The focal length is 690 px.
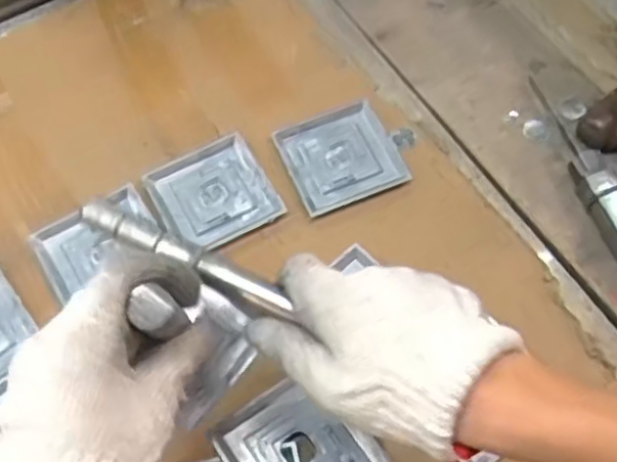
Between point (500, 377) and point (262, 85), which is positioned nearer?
point (500, 377)

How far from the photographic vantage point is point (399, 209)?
1.838 ft

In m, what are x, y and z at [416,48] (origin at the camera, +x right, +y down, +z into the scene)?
(0.101, -0.170, 0.645)

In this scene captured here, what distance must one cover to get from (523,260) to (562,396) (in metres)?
0.221

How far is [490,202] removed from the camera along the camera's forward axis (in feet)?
1.828

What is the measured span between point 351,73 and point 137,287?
35.6 centimetres

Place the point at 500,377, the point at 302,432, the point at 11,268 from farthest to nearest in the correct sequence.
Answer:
the point at 11,268 → the point at 302,432 → the point at 500,377

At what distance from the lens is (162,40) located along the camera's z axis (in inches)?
25.50

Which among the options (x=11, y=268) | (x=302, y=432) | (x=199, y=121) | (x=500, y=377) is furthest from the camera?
(x=199, y=121)

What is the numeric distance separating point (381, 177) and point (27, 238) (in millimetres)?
287

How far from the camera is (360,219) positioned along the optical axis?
55.5 centimetres

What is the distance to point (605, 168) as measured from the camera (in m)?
0.555

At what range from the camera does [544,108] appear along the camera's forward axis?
59.7cm

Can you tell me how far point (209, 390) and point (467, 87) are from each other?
1.158 feet

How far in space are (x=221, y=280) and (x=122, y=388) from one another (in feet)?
0.280

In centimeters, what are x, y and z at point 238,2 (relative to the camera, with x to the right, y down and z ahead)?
(-6.7, -22.1, 67.3)

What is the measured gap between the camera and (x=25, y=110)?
616mm

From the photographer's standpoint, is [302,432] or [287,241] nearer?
[302,432]

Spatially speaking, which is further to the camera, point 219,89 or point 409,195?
point 219,89

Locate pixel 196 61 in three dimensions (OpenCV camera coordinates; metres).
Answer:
(-0.102, -0.155, 0.638)

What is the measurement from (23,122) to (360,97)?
0.296 m

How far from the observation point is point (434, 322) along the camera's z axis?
1.130ft

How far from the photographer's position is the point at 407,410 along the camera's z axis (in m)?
0.327
